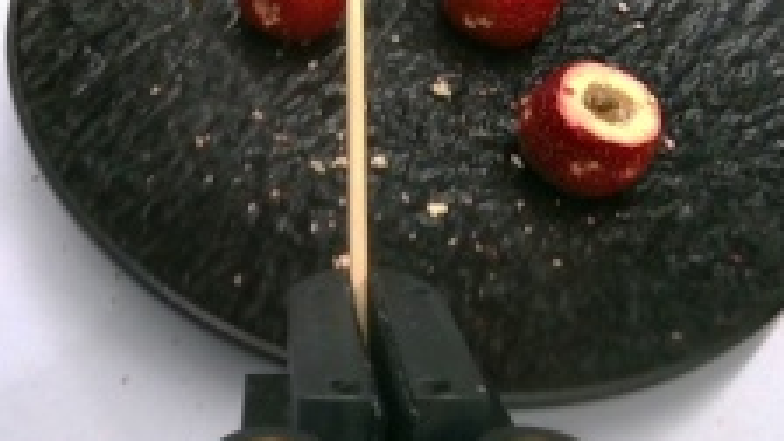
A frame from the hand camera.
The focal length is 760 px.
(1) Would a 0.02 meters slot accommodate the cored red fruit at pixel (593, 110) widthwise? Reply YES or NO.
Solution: NO
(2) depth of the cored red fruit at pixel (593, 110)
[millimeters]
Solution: about 181 millimeters
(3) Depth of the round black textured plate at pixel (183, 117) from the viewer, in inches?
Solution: about 7.2 inches
